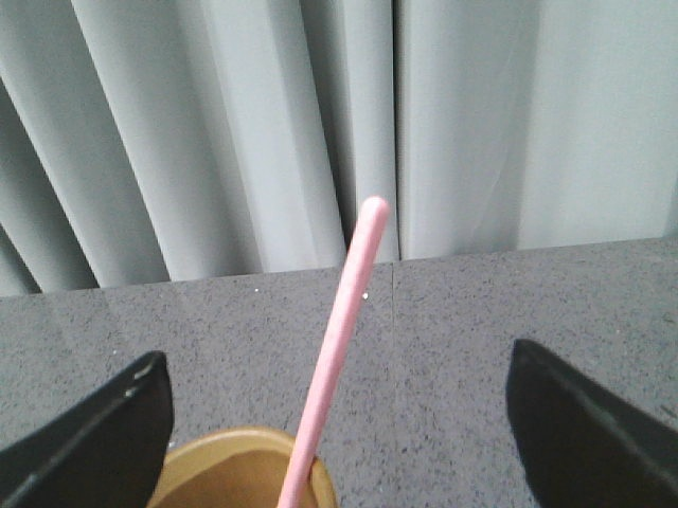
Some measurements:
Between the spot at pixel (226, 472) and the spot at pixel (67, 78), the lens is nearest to the spot at pixel (226, 472).
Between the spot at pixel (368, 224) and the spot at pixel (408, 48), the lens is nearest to the spot at pixel (368, 224).
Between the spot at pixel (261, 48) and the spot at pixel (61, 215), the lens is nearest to the spot at pixel (261, 48).
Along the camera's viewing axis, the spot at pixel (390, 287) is 48.4 centimeters out.
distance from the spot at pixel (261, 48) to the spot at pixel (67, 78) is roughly 18.5 centimeters
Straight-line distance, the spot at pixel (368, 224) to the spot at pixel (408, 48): 29.9 centimeters.
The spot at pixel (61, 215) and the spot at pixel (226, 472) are 44.7 centimeters apart.
